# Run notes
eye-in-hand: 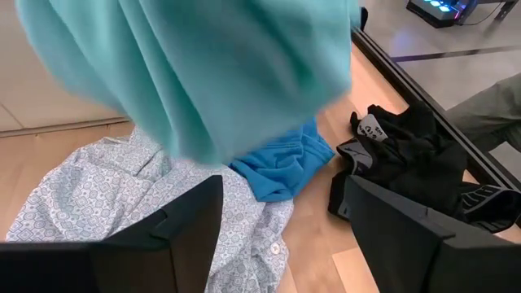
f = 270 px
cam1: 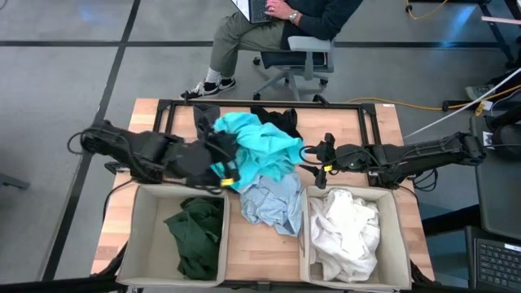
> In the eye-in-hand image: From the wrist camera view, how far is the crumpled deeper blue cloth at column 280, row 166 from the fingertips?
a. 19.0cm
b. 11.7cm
a.
